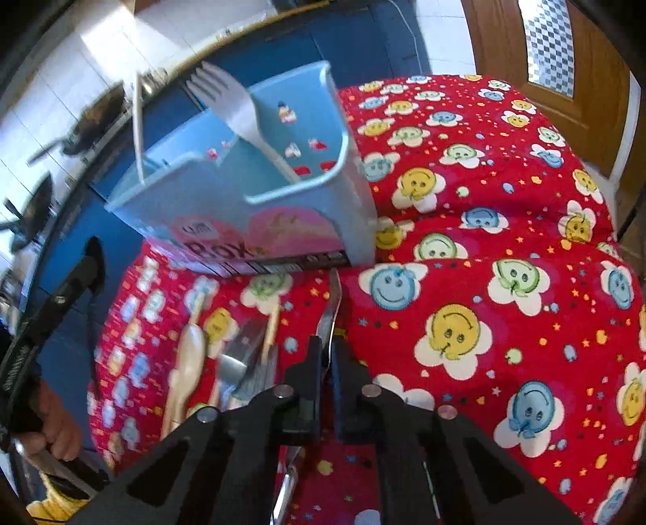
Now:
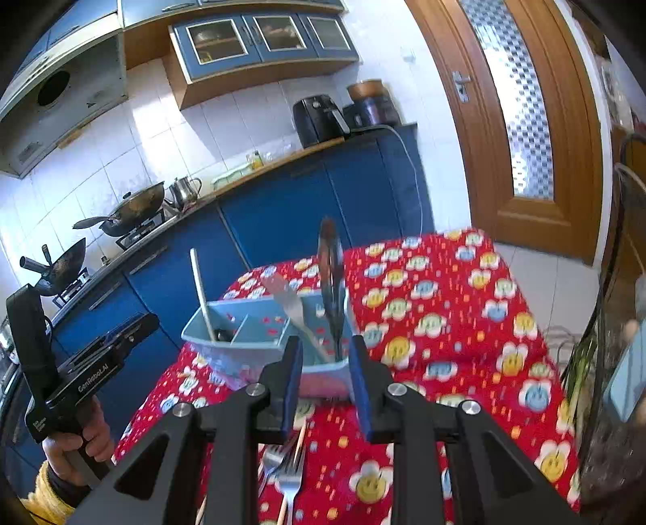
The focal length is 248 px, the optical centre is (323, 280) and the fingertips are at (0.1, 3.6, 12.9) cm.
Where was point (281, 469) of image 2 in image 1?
[245, 385]
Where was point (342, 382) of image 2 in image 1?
[327, 222]
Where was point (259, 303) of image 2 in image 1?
[197, 125]
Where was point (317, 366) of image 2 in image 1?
[279, 190]
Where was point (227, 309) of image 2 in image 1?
[164, 153]
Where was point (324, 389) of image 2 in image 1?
[300, 241]
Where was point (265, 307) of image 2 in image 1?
[205, 131]
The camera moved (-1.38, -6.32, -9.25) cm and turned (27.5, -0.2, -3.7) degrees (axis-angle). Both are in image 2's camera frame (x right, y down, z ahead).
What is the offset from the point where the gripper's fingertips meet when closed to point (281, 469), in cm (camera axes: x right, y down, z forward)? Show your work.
Same point in image 1: (245, 385)
Lens distortion: too large to triangulate
Depth ≈ 18.2 cm
Right of the camera ≈ -4.0 cm
Down from the camera ≈ 17.8 cm
Offset = (right, down, depth) - fingertips = (-4.0, 17.8, 18.2) - (0.1, 3.6, 12.9) = (-4.1, 14.2, 5.3) cm
Between the fingers? no
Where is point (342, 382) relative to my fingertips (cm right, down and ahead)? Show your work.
Same point in image 1: (327, 222)
Lens distortion: too large to triangulate
Depth ≈ 21.5 cm
Right of the camera ≈ 1.7 cm
Down from the camera ≈ 9.4 cm
Offset = (right, down, depth) - fingertips = (1.7, 9.4, 21.5) - (0.1, 3.6, 12.9) = (1.6, 5.8, 8.6) cm
Between the fingers? no
